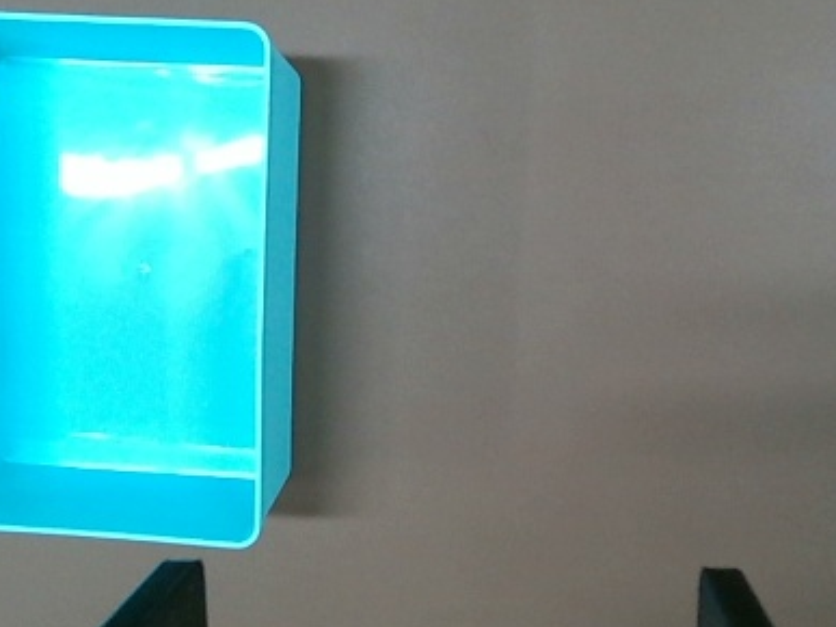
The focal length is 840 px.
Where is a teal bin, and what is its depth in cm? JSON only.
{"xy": [89, 171], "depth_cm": 60.0}
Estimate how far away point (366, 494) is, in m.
0.620
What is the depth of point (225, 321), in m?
0.609
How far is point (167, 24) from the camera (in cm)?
49.2
